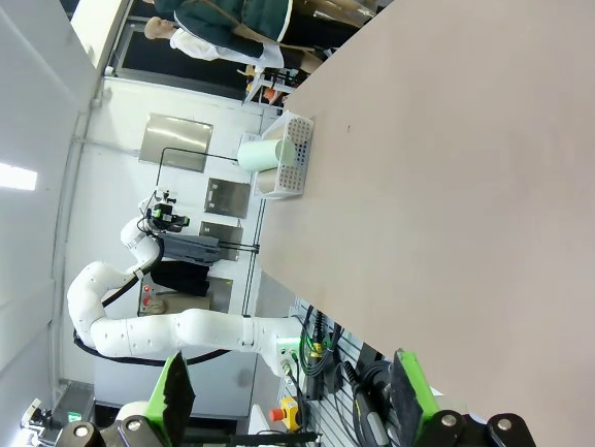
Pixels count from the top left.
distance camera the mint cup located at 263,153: The camera is 93.9 centimetres from the mint cup located at 263,153.
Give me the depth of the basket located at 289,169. Looks like 88.3 centimetres.
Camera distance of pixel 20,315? About 263.7 centimetres.
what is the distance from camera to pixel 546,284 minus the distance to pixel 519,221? I'd say -4.1 centimetres.
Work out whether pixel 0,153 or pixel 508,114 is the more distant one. It's pixel 0,153.
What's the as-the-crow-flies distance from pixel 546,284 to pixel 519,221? Close to 6.7 centimetres.
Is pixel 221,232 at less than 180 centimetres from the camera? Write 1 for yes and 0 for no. 0
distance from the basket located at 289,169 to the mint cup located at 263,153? They're about 10.1 centimetres apart.
